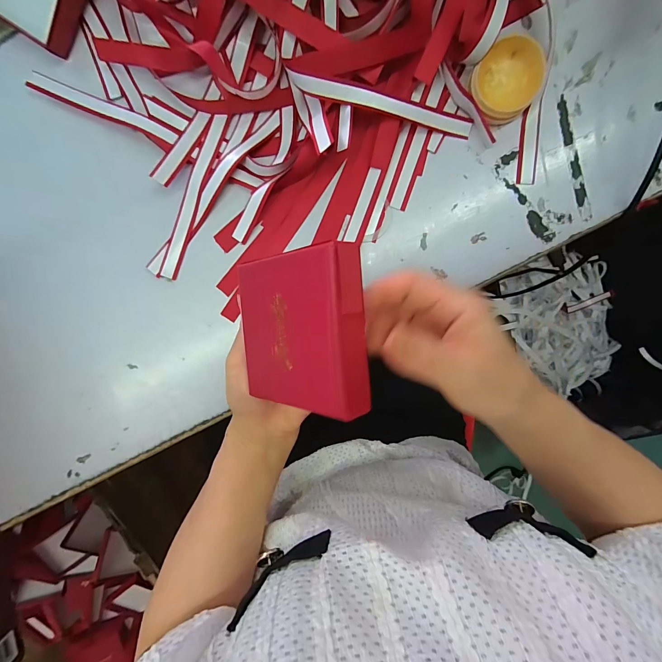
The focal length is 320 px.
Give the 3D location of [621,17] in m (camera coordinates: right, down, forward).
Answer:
(0.245, -0.265, 0.272)

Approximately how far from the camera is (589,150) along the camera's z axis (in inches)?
11.02

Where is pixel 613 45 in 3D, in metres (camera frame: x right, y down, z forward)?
(0.239, -0.242, 0.273)

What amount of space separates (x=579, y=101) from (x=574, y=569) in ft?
1.155

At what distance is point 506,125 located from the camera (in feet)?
0.925

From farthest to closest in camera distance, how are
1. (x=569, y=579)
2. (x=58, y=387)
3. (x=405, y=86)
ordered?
(x=58, y=387) → (x=405, y=86) → (x=569, y=579)

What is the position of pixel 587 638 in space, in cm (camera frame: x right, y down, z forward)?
(11.2, 13.4, 14.1)

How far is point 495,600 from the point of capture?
0.489 ft

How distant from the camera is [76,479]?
0.323 m

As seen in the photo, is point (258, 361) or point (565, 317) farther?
point (565, 317)

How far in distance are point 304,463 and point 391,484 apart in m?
0.098

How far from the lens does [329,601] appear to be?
16.4 cm

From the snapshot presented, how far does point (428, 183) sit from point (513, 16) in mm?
153

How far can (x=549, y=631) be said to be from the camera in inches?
5.79

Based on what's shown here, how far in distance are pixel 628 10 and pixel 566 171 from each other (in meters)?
0.136

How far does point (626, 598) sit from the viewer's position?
0.533 feet

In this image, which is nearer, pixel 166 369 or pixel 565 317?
pixel 166 369

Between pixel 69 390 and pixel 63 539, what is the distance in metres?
0.608

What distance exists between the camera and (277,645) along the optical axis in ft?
0.504

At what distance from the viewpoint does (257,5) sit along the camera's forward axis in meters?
0.249

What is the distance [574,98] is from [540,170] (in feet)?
0.217

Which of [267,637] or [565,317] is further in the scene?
[565,317]

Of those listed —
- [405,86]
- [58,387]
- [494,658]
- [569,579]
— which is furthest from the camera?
[58,387]
